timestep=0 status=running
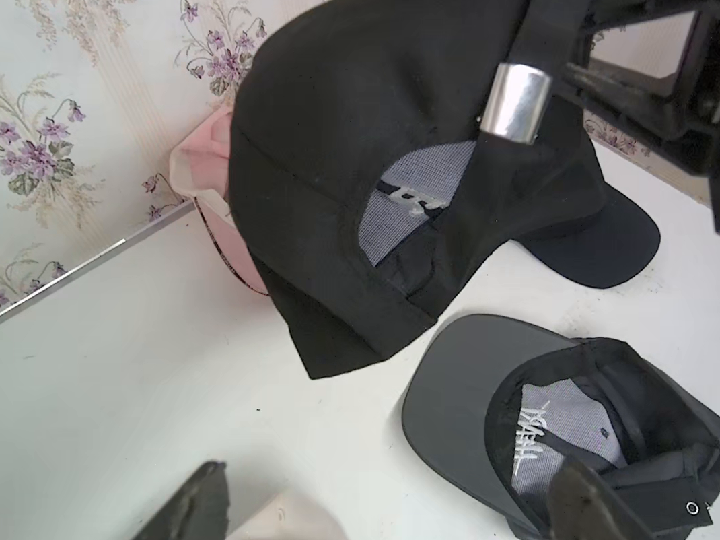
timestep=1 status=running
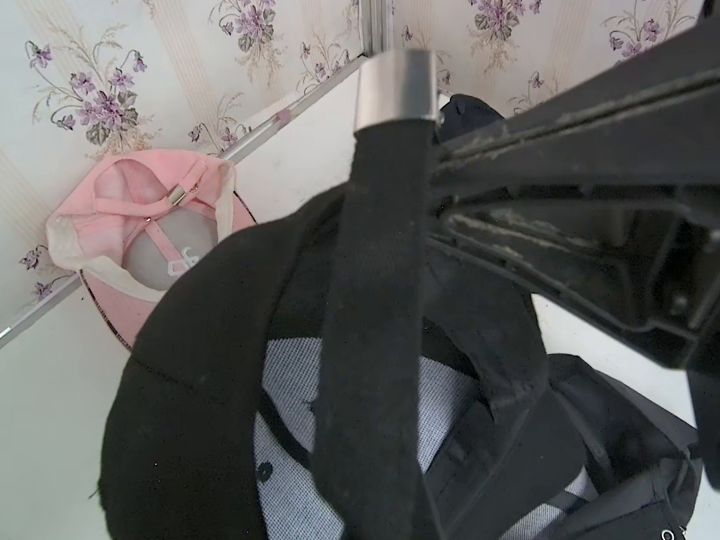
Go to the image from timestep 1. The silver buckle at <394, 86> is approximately 1.7 cm in width.
